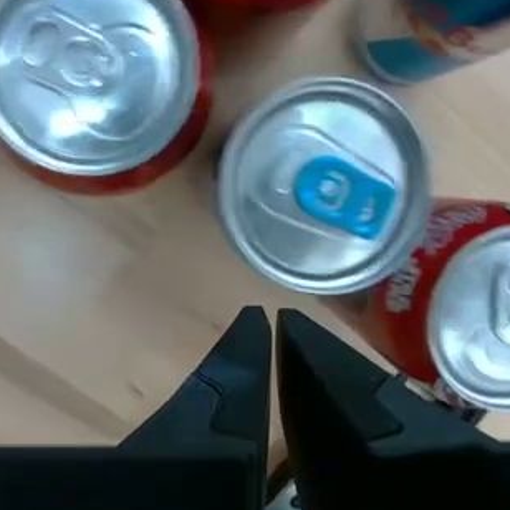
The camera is 30.5 cm above the work surface.
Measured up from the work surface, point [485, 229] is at 16.4 cm.
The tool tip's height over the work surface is 20.1 cm.
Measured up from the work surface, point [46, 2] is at 16.5 cm.
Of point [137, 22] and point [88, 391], point [88, 391] is lower.
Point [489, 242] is 16.6 cm above the work surface.
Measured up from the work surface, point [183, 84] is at 16.6 cm.
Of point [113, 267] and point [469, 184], point [469, 184] is higher.
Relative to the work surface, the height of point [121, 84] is 16.6 cm.
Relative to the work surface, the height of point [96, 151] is 16.7 cm.
